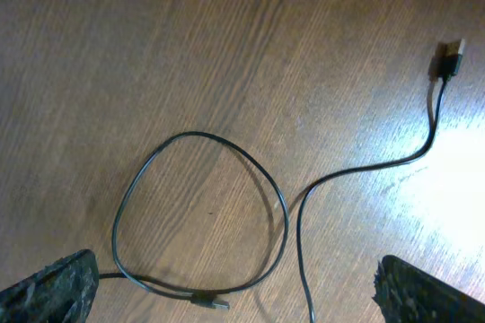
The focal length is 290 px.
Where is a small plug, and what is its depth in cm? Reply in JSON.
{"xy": [451, 59], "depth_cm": 23.6}
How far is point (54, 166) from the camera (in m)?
0.267
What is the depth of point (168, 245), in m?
0.264
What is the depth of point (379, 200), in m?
0.252
